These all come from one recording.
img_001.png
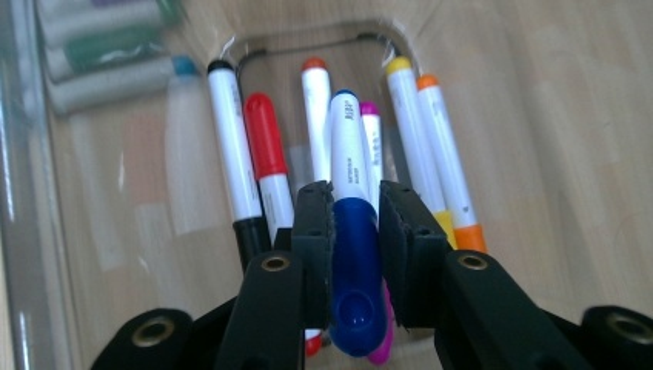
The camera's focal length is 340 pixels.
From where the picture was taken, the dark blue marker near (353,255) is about 8.9 centimeters away.
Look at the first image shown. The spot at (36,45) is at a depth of 17.8 centimeters.
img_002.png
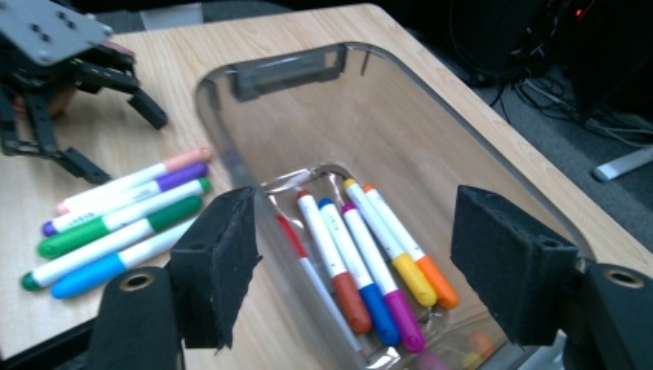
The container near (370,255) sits 28.6 centimeters from the camera.
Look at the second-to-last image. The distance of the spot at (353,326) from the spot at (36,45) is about 21.8 centimeters.
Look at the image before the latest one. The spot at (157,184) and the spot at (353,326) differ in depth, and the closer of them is the spot at (353,326).
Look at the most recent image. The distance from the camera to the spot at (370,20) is 55.8 centimeters.
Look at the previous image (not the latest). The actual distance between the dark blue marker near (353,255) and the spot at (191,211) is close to 12.6 centimeters.
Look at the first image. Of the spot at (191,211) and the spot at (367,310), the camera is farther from the spot at (191,211).
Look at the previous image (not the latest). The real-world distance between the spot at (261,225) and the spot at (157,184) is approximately 6.7 centimeters.
